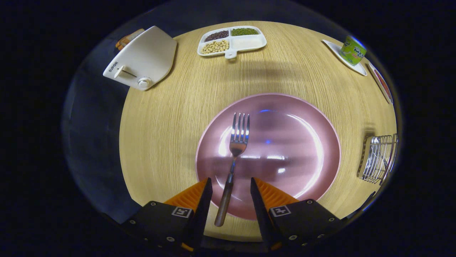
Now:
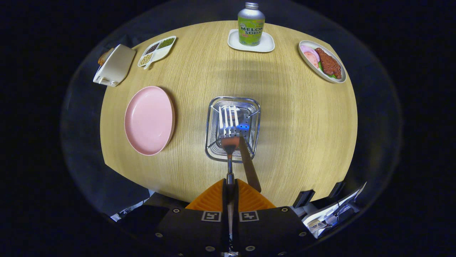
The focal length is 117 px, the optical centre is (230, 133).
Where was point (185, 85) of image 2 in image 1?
[326, 103]
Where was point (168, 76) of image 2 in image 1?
[290, 81]
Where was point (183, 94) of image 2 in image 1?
[329, 117]
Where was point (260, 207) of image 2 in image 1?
on the gripper
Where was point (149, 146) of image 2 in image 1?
hidden
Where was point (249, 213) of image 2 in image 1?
on the gripper
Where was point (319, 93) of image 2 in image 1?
out of view
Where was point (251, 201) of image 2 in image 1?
on the gripper
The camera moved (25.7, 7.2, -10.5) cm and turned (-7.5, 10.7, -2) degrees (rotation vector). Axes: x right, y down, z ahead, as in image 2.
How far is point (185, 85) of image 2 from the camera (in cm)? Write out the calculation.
In image 1: (326, 103)
Lens distortion: too large to triangulate
Depth by eye ≈ 26.6 cm
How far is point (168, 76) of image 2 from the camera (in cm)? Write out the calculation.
In image 1: (290, 81)
Lens distortion: too large to triangulate
Depth by eye ≈ 26.8 cm
